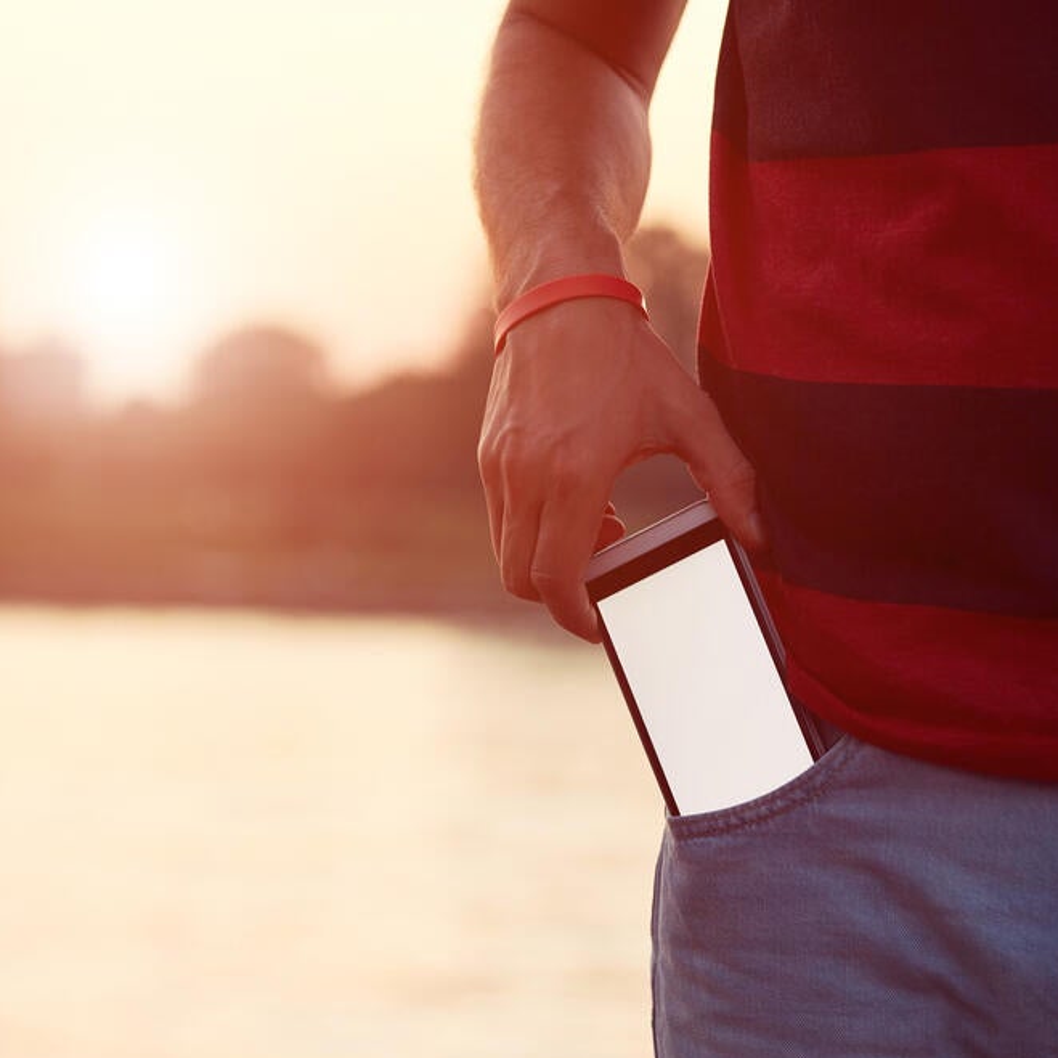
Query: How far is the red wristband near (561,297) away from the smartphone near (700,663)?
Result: 0.17 m
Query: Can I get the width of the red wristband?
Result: 0.01 m
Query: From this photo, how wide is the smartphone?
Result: 0.07 m
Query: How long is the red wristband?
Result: 0.06 m
